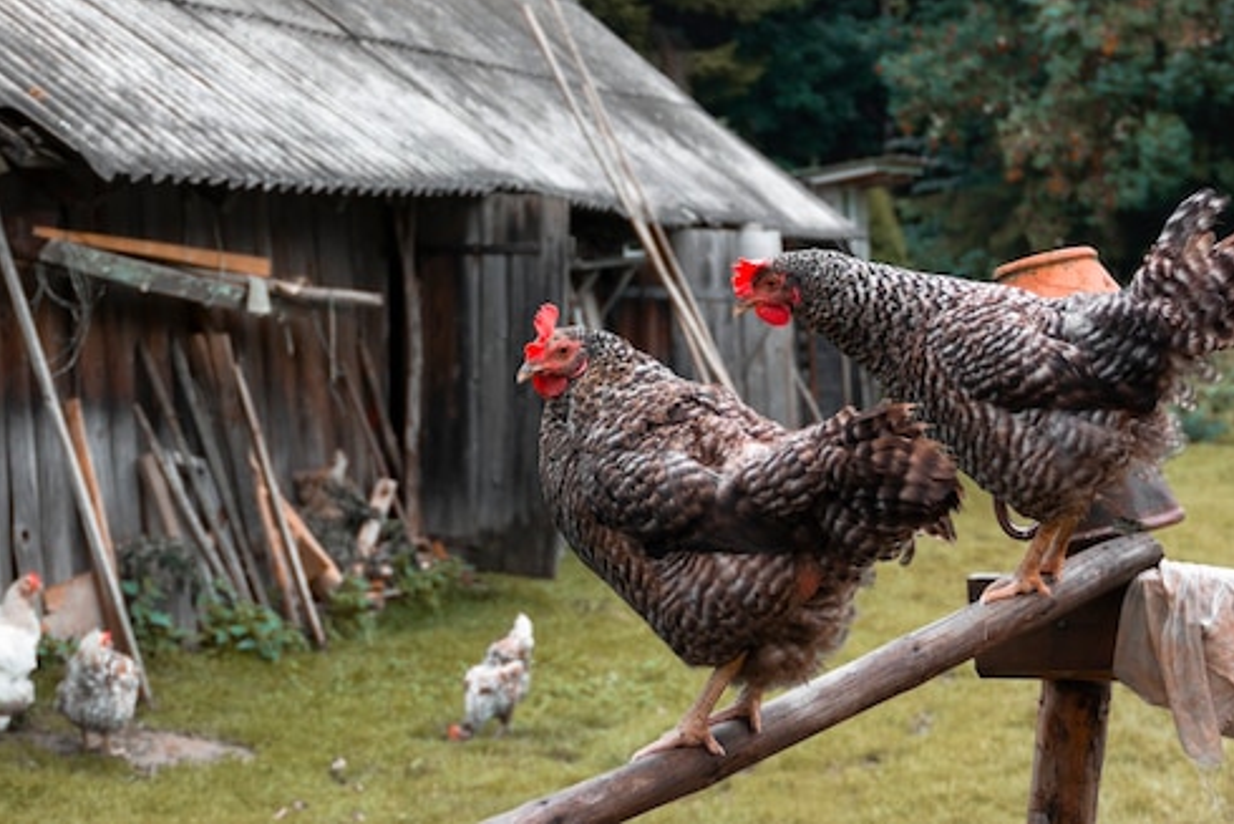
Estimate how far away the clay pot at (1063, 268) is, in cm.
449.6
